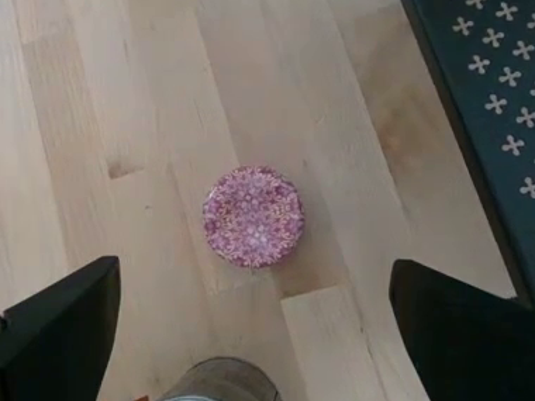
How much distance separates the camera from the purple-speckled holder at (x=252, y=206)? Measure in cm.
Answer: 27.5 cm
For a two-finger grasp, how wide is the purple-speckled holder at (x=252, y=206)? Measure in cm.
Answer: 5.9 cm
